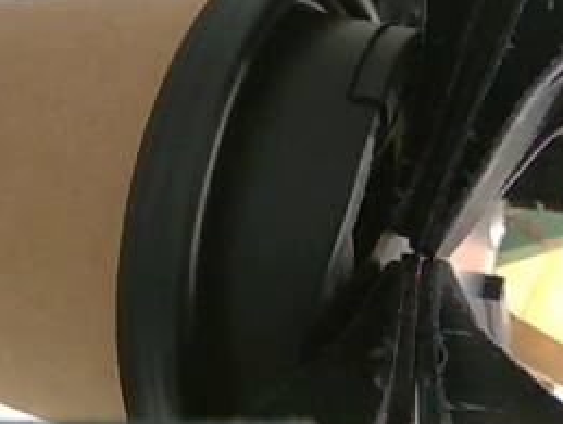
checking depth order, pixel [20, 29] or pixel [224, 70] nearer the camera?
pixel [224, 70]
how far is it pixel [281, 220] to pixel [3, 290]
roughly 0.041m
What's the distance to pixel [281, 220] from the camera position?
roughly 0.108m
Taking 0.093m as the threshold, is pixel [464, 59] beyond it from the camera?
yes
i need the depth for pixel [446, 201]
roughly 0.132m
